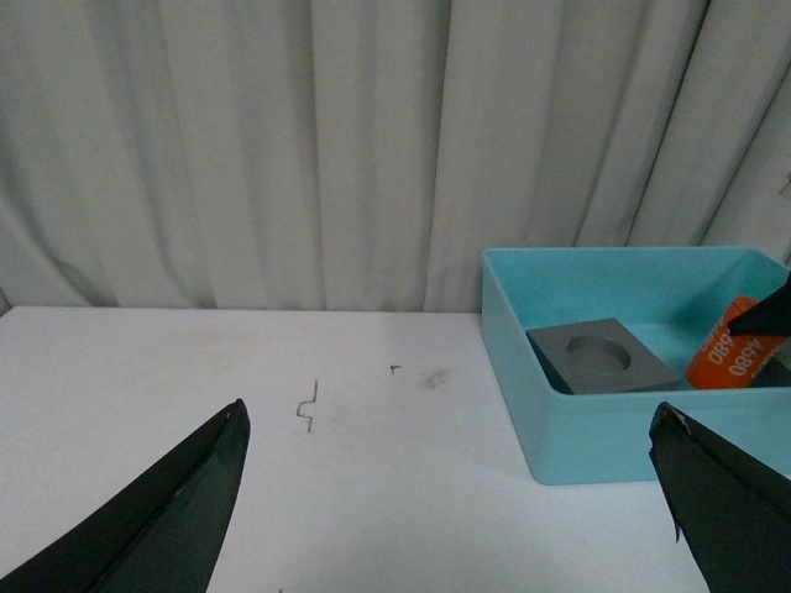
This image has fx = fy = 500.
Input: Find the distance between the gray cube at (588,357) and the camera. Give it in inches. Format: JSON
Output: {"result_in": 16.6}
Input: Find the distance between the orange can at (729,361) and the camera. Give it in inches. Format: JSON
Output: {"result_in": 16.4}
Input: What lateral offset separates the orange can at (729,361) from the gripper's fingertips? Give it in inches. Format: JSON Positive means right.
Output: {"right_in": 10.9}
